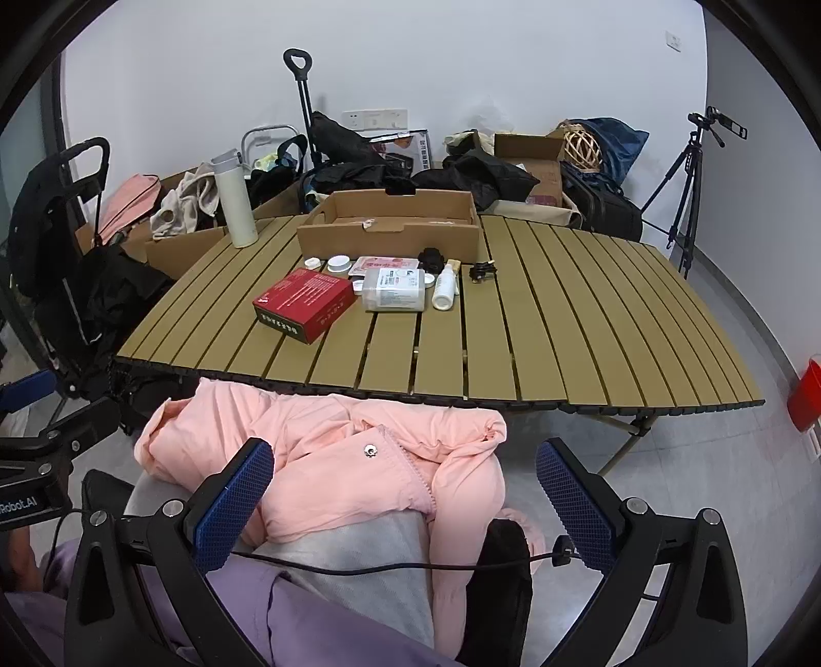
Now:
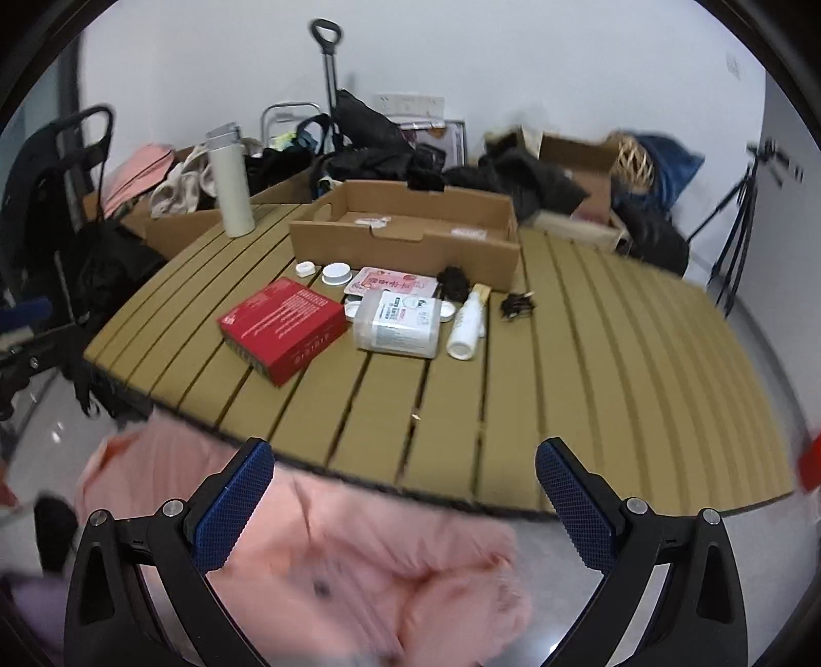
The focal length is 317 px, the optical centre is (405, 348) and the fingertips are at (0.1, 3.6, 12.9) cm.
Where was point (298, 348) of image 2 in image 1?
[323, 312]
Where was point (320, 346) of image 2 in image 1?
[338, 312]
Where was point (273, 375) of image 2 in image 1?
[306, 333]
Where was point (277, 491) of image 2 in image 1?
[324, 401]
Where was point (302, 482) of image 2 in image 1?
[340, 397]
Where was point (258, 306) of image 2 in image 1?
[285, 288]
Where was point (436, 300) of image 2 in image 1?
[421, 270]
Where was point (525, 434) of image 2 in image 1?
[498, 355]
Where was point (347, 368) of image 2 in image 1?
[360, 326]
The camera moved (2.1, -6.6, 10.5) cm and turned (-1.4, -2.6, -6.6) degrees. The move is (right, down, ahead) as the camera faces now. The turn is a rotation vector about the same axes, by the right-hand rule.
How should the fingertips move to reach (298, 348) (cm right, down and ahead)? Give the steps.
Same point in image 1: (323, 312)
Lens distortion: small
Without the rotation = (323, 312) rotated by (1.4, 2.6, 6.6) degrees = (343, 296)
Shift in y = 296 − 348 = -52 px
Pixels from centre = 296 − 348 = -52 px
Depth = (focal length × move down − pixels from centre × move ahead) ÷ shift = (317 × (-6.6) − (-52) × 10.5) ÷ (-52) = (-2092.2 − (-546)) ÷ (-52) = -1546.2 ÷ (-52) = 29.7 cm
Right of the camera ≈ -10.4 cm
Down from the camera ≈ 0.0 cm
From the fingertips = (right, down, depth) − fingertips = (-10.4, 0.0, 29.7) − (0.1, 3.6, 12.9) = (-10.5, -3.6, 16.8) cm
Between the fingers? no
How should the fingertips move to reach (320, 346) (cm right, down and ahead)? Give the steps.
Same point in image 1: (338, 312)
Lens distortion: small
Without the rotation = (338, 312) rotated by (1.4, 2.6, 6.6) degrees = (358, 298)
Shift in y = 298 − 346 = -48 px
Pixels from centre = 298 − 348 = -50 px
Depth = (focal length × move down − pixels from centre × move ahead) ÷ shift = (317 × (-6.6) − (-50) × 10.5) ÷ (-48) = (-2092.2 − (-525)) ÷ (-48) = -1567.2 ÷ (-48) = 32.6 cm
Right of the camera ≈ -8.9 cm
Down from the camera ≈ -0.2 cm
From the fingertips = (right, down, depth) − fingertips = (-8.9, -0.2, 32.6) − (0.1, 3.6, 12.9) = (-9.0, -3.8, 19.7) cm
Between the fingers? no
